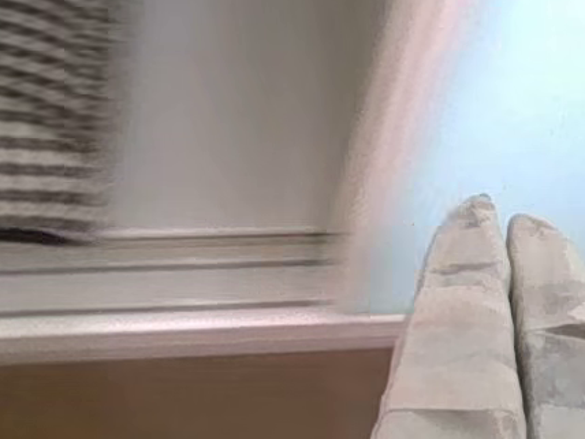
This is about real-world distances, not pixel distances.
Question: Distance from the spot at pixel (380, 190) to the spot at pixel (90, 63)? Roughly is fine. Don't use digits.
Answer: thirty-eight centimetres

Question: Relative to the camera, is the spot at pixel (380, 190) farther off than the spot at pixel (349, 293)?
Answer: no

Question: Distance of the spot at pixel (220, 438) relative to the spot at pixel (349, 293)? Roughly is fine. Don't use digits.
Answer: twenty-three centimetres

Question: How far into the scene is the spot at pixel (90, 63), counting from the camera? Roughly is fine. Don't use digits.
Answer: eighty-three centimetres

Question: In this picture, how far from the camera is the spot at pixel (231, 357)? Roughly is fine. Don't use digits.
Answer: ninety-four centimetres

